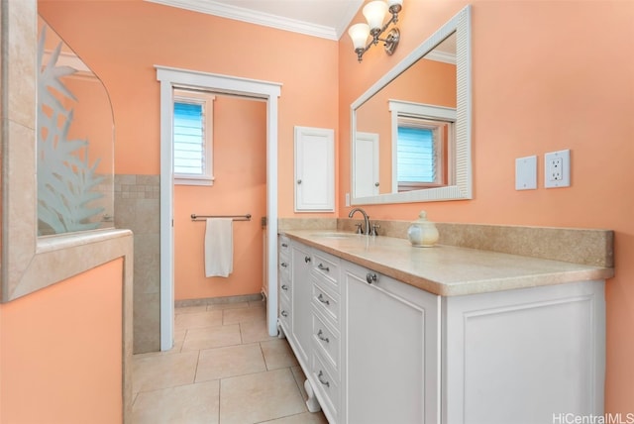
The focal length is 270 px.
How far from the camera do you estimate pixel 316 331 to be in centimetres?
137

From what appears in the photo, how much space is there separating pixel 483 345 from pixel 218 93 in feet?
7.80

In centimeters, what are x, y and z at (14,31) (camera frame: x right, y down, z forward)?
(-58, -35, 52)

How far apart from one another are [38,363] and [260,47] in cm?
245

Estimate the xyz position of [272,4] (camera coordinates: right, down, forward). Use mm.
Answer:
(-354, -1666, 2164)

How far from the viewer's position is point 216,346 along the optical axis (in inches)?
80.7

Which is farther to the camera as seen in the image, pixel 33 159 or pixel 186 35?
pixel 186 35

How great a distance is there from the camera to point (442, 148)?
1336 mm

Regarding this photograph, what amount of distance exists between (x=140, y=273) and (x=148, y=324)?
383mm

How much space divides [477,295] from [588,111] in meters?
0.65

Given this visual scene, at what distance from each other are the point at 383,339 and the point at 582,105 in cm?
90

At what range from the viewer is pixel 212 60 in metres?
2.18

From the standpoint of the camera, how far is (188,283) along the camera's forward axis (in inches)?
113

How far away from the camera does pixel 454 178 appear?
1.25 meters

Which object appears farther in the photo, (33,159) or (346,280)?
(346,280)

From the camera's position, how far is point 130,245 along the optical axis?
1.19m

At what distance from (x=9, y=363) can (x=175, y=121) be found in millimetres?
2858

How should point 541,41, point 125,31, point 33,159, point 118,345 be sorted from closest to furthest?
point 33,159 → point 541,41 → point 118,345 → point 125,31

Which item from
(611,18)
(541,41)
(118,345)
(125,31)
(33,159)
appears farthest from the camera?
(125,31)

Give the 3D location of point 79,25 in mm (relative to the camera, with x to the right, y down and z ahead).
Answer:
(-1675, -1318, 1903)

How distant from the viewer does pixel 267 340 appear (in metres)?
2.16

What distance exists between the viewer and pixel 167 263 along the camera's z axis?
2041mm

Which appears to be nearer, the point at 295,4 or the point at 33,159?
the point at 33,159
